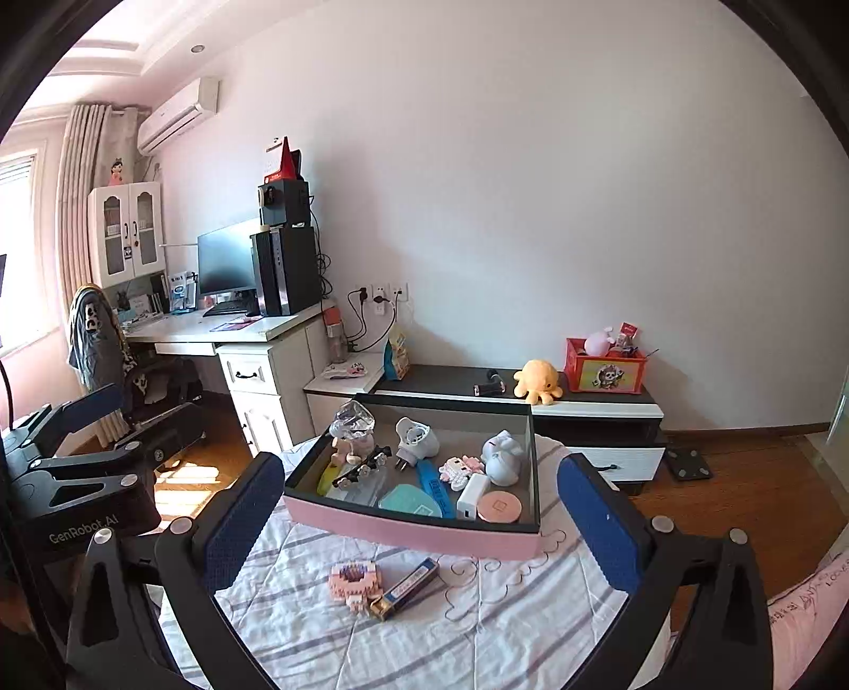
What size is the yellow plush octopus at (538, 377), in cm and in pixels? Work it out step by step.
Physical span ~ 15.7 cm
Edges: (538, 360), (538, 402)
Span in the image = 402 - 360 = 42 px
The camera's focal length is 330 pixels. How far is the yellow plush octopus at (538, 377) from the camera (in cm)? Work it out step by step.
Distance from the camera = focal length * physical span / span in the image = 330 * 15.7 / 42 = 123.4 cm
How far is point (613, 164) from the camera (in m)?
1.017
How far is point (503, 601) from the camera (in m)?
0.235
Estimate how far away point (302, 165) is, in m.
1.325
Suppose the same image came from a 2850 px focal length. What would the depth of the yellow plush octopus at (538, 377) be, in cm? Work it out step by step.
Distance from the camera = focal length * physical span / span in the image = 2850 * 15.7 / 42 = 1065.4 cm
